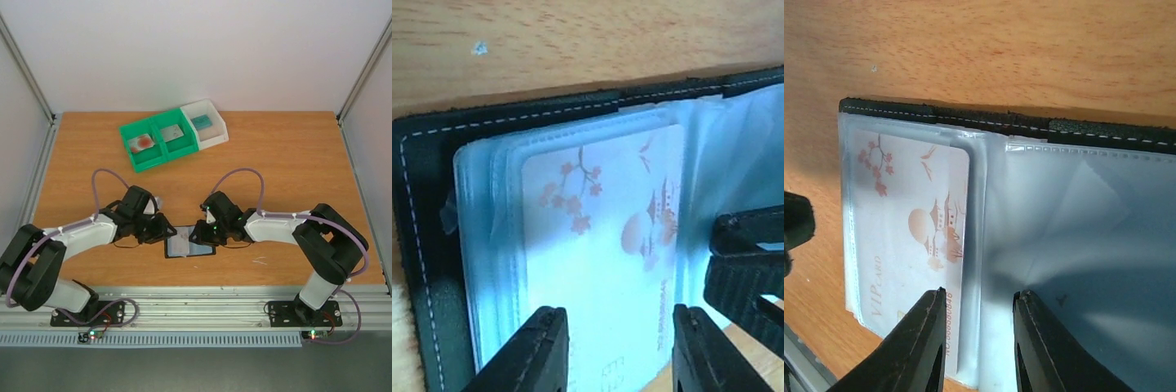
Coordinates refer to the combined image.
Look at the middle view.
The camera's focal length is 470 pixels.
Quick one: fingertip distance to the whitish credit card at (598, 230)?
The gap is 1.2 inches.
